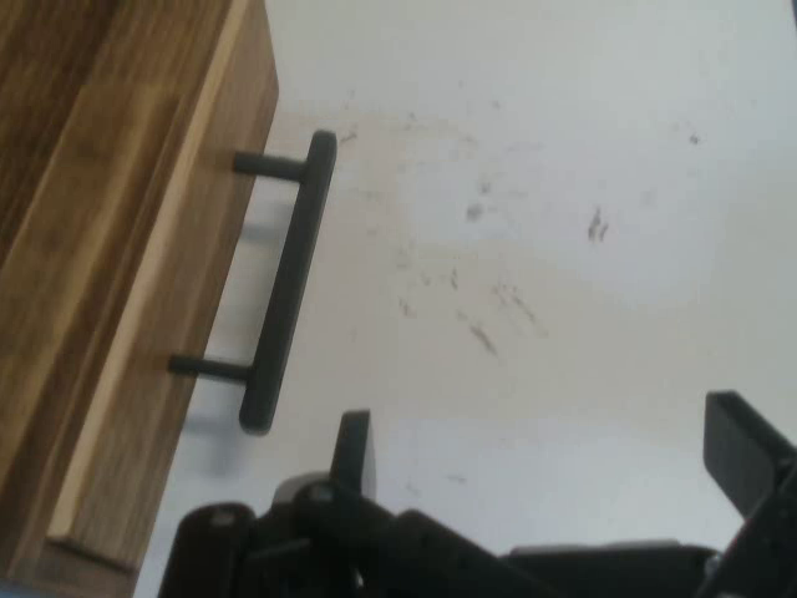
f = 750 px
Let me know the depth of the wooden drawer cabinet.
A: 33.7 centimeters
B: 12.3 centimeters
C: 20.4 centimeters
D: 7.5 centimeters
A
